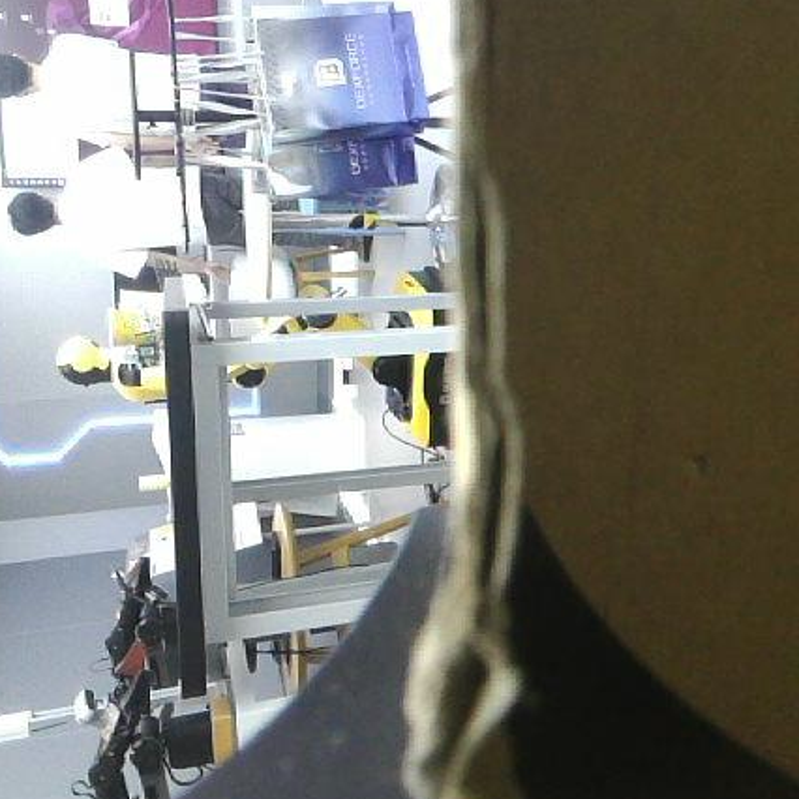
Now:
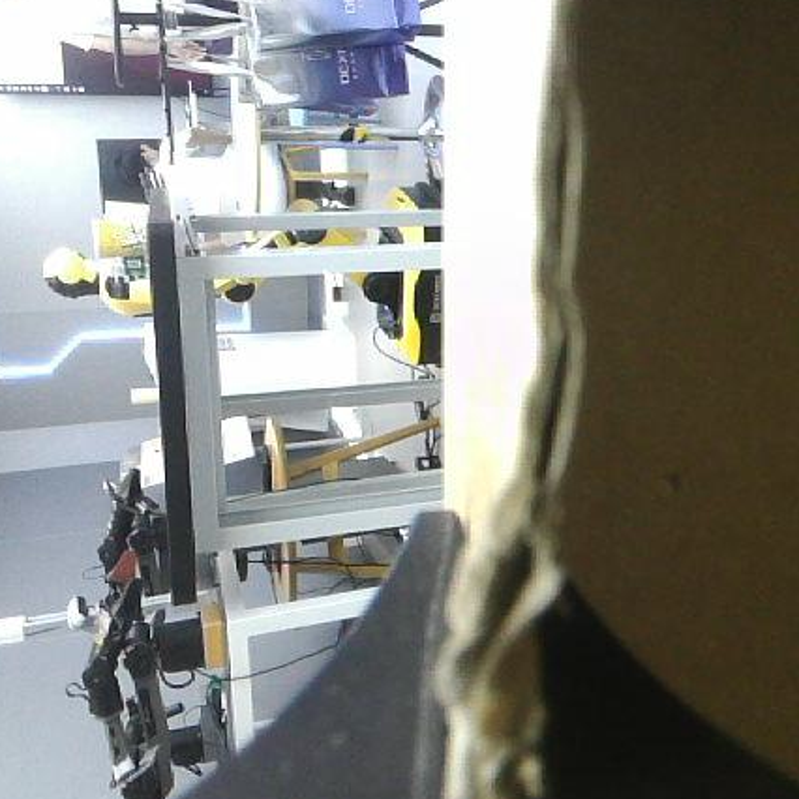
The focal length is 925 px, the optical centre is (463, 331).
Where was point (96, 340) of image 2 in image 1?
[106, 427]
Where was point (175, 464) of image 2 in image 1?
[186, 549]
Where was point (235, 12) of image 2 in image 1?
[250, 108]
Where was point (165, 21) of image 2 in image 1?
[182, 118]
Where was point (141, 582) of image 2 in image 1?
[150, 674]
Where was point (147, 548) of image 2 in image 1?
[155, 639]
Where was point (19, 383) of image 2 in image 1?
[27, 471]
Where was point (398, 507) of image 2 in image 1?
hidden
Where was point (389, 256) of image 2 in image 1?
[398, 339]
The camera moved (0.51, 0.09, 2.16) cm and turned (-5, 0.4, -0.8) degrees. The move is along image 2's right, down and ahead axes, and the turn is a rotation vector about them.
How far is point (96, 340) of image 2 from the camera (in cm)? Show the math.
Same point in image 1: (106, 427)
Lens distortion: small
With the camera's turn undone = (106, 427) rotated by (5, -0.4, 0.8) degrees = (100, 341)
Parallax in x = 100 - 96 = 4 px, too small to triangulate
Depth by eye ≈ 524.9 cm
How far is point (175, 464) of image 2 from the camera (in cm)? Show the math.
Same point in image 1: (186, 549)
Lens distortion: small
With the camera's turn undone = (186, 549) rotated by (5, -0.4, 0.8) degrees = (181, 462)
Parallax in x = 181 - 175 = 6 px, too small to triangulate
Depth by eye ≈ 187.4 cm
